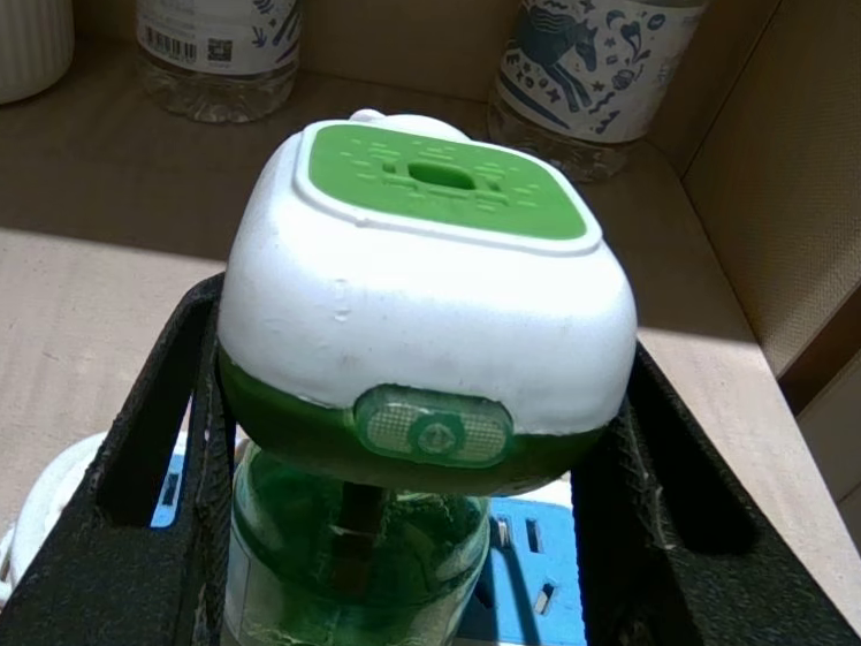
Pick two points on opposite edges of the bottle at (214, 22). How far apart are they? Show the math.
True span ≈ 6.3 cm
Endpoints: (137, 22), (301, 22)
Apparent span = 301 − 137 = 164 px
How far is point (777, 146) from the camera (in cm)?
27.9
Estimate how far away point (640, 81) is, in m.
0.285
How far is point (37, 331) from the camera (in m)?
0.218
